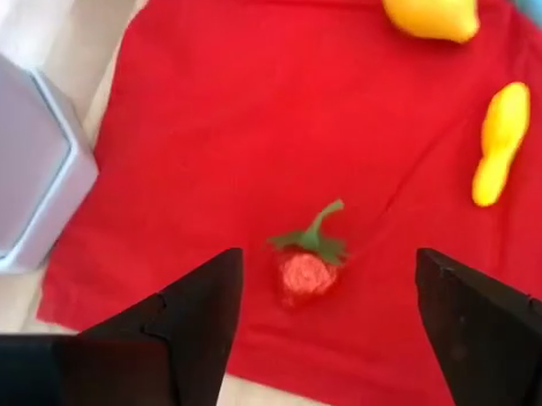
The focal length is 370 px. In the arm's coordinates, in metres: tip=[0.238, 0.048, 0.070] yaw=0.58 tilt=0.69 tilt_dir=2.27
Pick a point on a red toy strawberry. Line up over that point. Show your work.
Red toy strawberry: at (309, 262)
Going straight down, the gripper lands at: (325, 290)
Error right in the image: about -0.006 m
Error up in the image: about 0.012 m
Image right, in the arm's axes = (cos(yaw), sin(yaw)) = (cos(0.58), sin(0.58)) = (0.836, 0.548)
Image up, in the arm's axes = (-sin(yaw), cos(yaw)) = (-0.548, 0.836)
Move = error right * image right + error up * image up = -0.006 * (0.836, 0.548) + 0.012 * (-0.548, 0.836) = (-0.012, 0.007) m
Goal = tip + move = (0.238, 0.048) + (-0.012, 0.007) = (0.226, 0.055) m
Length of the move = sqrt((-0.012)^2 + 0.007^2) = 0.014 m
Lined up already (within 0.02 m)? 0.014 < 0.02, so yes
